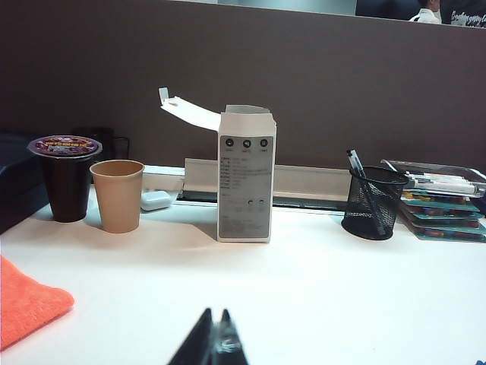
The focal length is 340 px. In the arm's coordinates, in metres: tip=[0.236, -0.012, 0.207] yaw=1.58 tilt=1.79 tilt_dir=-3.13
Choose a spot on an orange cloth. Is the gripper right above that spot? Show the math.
Orange cloth: pixel (31, 303)
Spot straight below the gripper: below the image
Gap right in the image ≈ -0.199 m
Gap up in the image ≈ 0.209 m
Image right, in the arm's axes = (cos(yaw), sin(yaw)) = (cos(1.58), sin(1.58)) = (-0.009, 1.000)
Image up, in the arm's axes = (-sin(yaw), cos(yaw)) = (-1.000, -0.009)
Move = gap right · image right + gap up · image up = -0.199 · (-0.009, 1.000) + 0.209 · (-1.000, -0.009) = (-0.207, -0.201) m
New position = tip + move = (0.236, -0.012) + (-0.207, -0.201) = (0.029, -0.213) m
Length of the move = √((-0.207)² + (-0.201)²) = 0.289 m
Lined up (within 0.02 m)? 0.289 ≥ 0.02, so no
